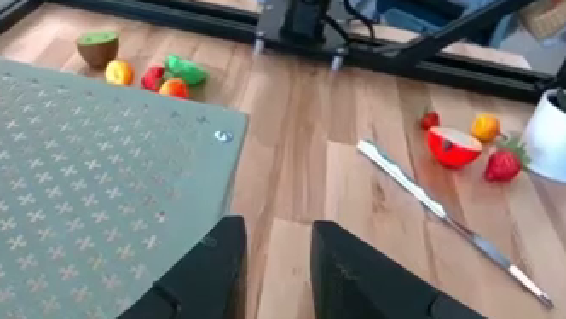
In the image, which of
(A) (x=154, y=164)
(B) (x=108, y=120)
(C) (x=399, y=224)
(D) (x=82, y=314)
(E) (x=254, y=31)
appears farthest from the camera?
(E) (x=254, y=31)

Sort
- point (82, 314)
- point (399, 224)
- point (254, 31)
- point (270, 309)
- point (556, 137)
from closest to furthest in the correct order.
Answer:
point (82, 314) → point (270, 309) → point (399, 224) → point (556, 137) → point (254, 31)

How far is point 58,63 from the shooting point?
0.61 m

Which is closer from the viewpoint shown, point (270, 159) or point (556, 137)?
point (270, 159)

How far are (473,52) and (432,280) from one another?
1.741 feet

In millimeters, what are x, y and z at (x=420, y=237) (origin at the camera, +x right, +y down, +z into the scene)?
(118, 68, 497)

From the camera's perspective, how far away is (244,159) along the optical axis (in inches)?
21.23

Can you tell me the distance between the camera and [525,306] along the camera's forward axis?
455 millimetres

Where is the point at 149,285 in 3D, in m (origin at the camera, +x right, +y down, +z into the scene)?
(-0.049, 0.046, 0.197)

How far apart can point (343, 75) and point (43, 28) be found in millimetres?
394

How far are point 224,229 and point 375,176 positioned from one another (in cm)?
47.1

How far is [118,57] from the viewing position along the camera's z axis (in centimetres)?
65.6

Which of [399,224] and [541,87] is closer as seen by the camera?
[399,224]

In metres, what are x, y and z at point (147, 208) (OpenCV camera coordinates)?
(-0.058, 0.021, 0.230)

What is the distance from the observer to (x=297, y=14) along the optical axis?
750mm

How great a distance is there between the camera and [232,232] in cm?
9.9

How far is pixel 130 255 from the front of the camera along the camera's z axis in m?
0.21

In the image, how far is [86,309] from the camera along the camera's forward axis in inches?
7.17

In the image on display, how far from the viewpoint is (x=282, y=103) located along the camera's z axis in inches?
25.38

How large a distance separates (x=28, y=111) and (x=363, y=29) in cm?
65.1

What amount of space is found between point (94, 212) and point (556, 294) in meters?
0.40

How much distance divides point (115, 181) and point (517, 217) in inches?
17.11

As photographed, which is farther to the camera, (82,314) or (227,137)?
(227,137)
